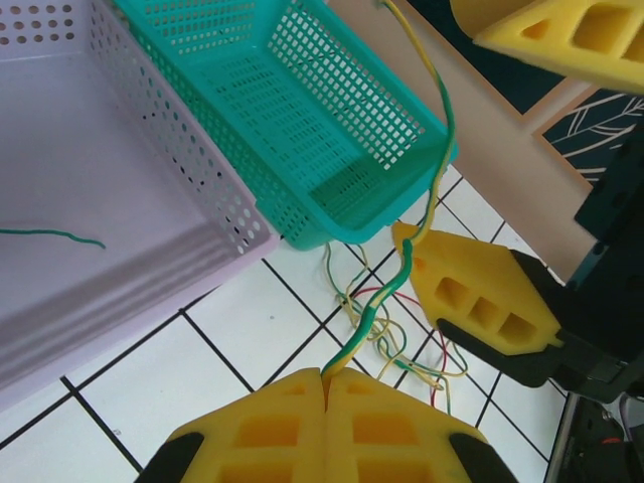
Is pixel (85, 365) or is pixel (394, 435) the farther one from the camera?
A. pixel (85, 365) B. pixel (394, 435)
A

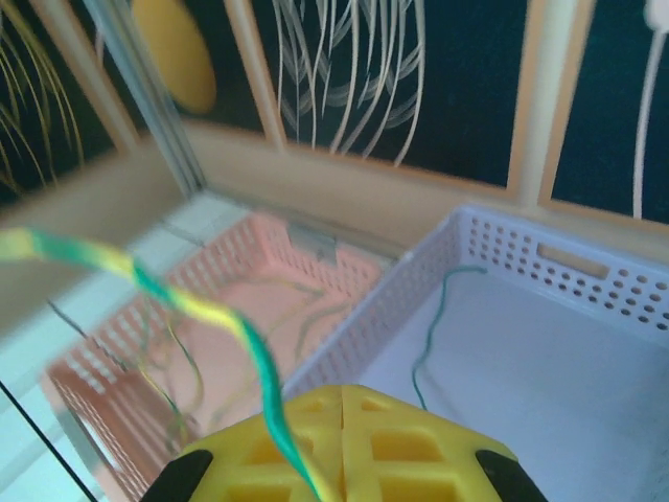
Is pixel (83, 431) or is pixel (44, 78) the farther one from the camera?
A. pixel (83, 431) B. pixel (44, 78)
B

